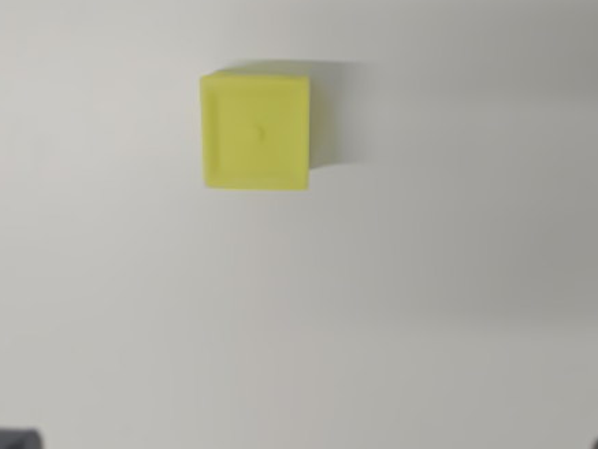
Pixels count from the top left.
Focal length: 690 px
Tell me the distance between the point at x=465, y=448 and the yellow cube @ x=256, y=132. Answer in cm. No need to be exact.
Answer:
25 centimetres
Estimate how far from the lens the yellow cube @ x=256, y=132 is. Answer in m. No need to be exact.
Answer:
0.35 metres
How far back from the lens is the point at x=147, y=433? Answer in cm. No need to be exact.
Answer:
45 centimetres
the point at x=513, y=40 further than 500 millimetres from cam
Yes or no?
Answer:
no
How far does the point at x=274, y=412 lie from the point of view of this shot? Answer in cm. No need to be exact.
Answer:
45 centimetres
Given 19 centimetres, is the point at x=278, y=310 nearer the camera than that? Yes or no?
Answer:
no
